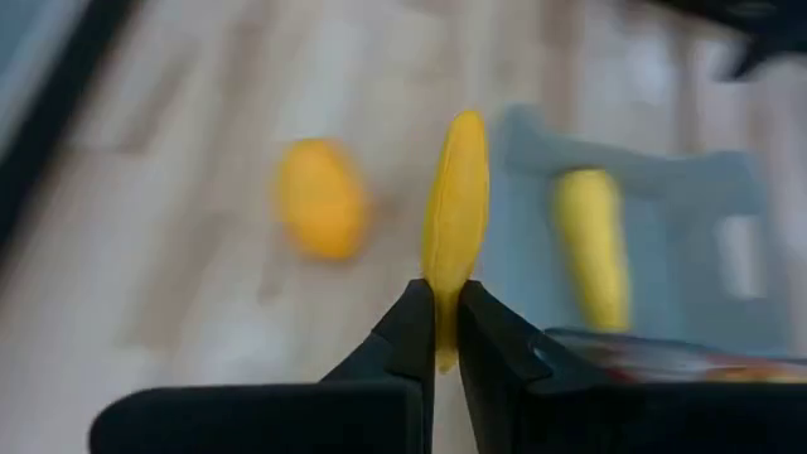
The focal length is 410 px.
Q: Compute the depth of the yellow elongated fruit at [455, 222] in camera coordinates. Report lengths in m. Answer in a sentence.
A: Measured from the camera, the yellow elongated fruit at [455, 222] is 0.103 m away.
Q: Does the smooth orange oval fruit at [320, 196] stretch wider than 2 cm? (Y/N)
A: Y
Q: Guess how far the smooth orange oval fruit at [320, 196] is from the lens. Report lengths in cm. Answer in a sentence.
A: The distance between the lens and the smooth orange oval fruit at [320, 196] is 23.3 cm.
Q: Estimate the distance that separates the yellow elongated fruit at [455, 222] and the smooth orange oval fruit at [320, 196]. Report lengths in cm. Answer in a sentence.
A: distance from the yellow elongated fruit at [455, 222] to the smooth orange oval fruit at [320, 196] is roughly 14.5 cm
